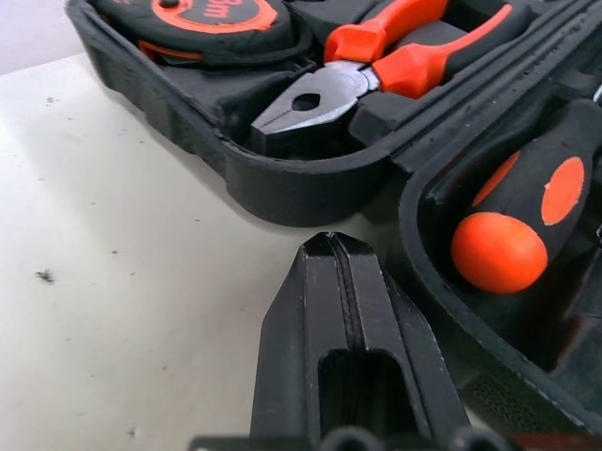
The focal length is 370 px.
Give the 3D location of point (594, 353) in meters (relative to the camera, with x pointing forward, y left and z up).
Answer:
(0.075, -0.061, -0.026)

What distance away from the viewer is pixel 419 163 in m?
0.09

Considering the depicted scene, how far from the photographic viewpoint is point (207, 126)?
94 millimetres

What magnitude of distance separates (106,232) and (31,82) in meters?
0.09

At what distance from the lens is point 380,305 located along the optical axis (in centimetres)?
6.7

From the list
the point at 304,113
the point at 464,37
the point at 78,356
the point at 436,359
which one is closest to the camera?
the point at 436,359

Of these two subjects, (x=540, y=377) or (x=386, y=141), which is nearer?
(x=540, y=377)

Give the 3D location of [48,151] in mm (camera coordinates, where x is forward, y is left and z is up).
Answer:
(123, 84, 26)

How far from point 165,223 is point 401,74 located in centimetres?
8.7

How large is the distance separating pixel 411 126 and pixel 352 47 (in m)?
0.05

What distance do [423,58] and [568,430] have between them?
10.5cm

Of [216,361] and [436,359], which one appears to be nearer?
[436,359]

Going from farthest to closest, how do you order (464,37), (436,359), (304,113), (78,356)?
(464,37) > (304,113) > (78,356) > (436,359)

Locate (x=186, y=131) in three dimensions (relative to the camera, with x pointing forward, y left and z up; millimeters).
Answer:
(100, 30, 26)

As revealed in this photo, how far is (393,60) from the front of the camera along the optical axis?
0.12 m

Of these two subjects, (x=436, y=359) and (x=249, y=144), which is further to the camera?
(x=249, y=144)

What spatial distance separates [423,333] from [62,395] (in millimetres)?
76

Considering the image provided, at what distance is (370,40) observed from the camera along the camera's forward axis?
125 mm

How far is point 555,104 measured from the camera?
0.396 ft

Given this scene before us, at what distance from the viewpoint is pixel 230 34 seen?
11.8cm

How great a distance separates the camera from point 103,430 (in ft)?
0.25

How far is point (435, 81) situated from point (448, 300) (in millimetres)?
82

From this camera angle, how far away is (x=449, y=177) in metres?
0.09
